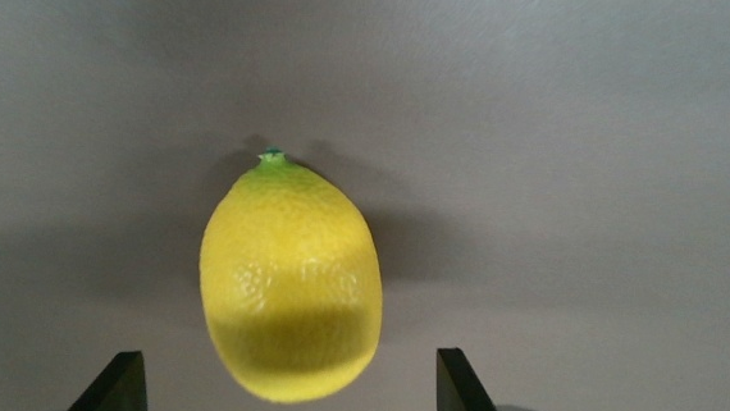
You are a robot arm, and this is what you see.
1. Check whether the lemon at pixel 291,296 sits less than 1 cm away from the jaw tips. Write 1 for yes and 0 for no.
0
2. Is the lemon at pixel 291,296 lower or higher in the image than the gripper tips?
higher
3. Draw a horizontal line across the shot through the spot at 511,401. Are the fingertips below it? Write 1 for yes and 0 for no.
0
